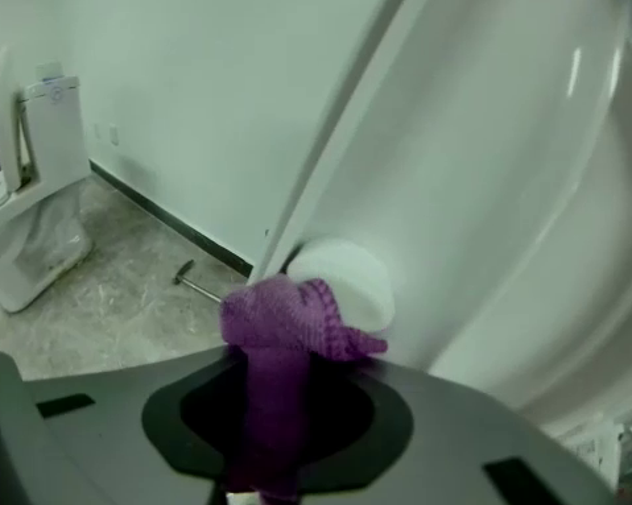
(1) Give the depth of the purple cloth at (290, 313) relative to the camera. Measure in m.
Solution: about 0.092 meters
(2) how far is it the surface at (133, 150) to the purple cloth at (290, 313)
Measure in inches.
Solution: about 43.1 inches
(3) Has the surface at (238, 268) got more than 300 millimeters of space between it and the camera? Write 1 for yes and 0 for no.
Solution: 1
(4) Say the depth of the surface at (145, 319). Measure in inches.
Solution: about 20.4 inches
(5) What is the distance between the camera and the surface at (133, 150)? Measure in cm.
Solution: about 62.4 centimeters
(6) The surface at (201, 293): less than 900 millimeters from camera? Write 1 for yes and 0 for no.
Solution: 1
